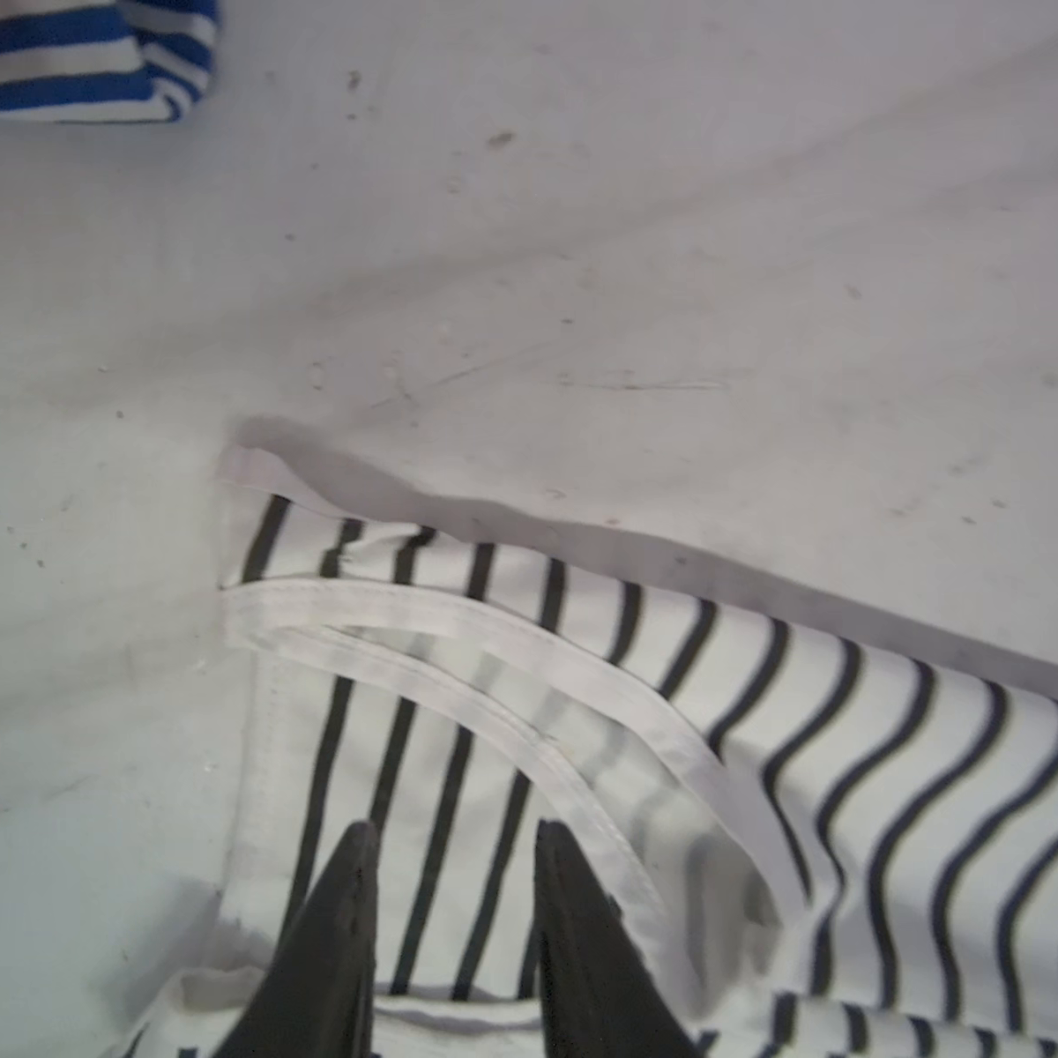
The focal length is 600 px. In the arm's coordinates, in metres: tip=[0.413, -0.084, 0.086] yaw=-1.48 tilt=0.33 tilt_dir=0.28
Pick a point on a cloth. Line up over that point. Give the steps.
Cloth: at (912, 778)
Spot straight below the gripper: (471, 695)
Error right in the image ≈ 0.113 m
Error up in the image ≈ -0.018 m
Image right, in the arm's axes = (cos(yaw), sin(yaw)) = (cos(-1.48), sin(-1.48)) = (0.091, -0.996)
Image up, in the arm's axes = (-sin(yaw), cos(yaw)) = (0.996, 0.091)
Move = error right × image right + error up × image up = 0.113 × (0.091, -0.996) + (-0.018) × (0.996, 0.091) = (-0.008, -0.114) m
New position = tip + move = (0.413, -0.084) + (-0.008, -0.114) = (0.405, -0.198) m
Length of the move = √((-0.008)² + (-0.114)²) = 0.114 m
Lined up before moving (within 0.02 m)? 0.114 ≥ 0.02, so no
